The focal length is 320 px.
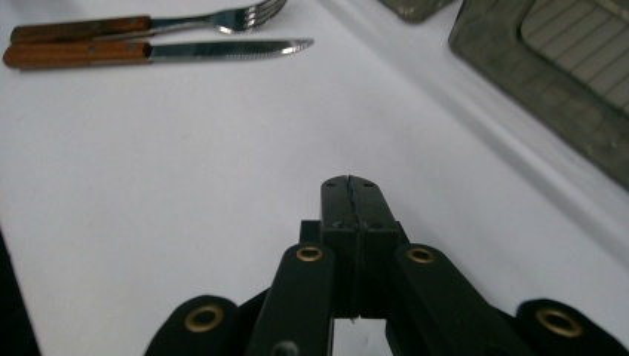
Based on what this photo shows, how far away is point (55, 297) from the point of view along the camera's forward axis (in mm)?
159

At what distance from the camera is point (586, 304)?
13.4 cm

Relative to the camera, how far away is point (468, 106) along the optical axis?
6.95 inches

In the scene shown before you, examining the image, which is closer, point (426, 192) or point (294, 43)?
point (426, 192)

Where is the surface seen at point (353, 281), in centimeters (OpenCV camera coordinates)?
(1.0, 2.4, 7.7)

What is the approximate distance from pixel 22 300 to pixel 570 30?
28.1 centimetres

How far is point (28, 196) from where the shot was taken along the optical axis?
0.183 meters

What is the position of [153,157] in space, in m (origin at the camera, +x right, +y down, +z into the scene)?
(-0.092, -0.012, 0.185)

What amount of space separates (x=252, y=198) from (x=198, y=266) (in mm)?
43

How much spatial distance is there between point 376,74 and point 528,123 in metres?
0.086

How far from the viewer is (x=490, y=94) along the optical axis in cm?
17.8

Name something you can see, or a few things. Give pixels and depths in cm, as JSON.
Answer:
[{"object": "fork", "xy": [149, 25], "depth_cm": 21.7}]

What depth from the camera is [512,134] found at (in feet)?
0.550

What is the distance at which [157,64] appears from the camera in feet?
0.696

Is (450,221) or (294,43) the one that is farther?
(294,43)

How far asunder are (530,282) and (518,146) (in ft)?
0.223

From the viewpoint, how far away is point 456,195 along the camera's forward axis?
0.519 ft
